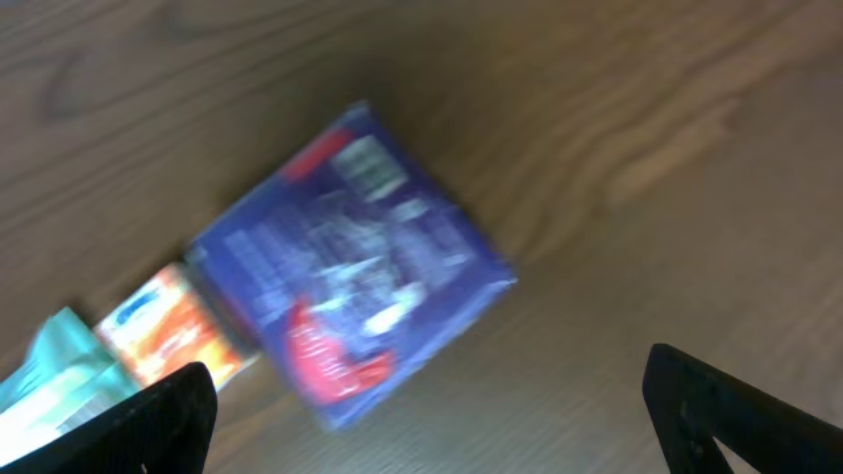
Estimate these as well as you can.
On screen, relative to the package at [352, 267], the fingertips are lower.
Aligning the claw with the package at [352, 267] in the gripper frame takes 33 millimeters to the left and 31 millimeters down.
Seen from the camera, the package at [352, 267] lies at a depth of 211 millimeters.
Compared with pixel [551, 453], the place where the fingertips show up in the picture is higher.
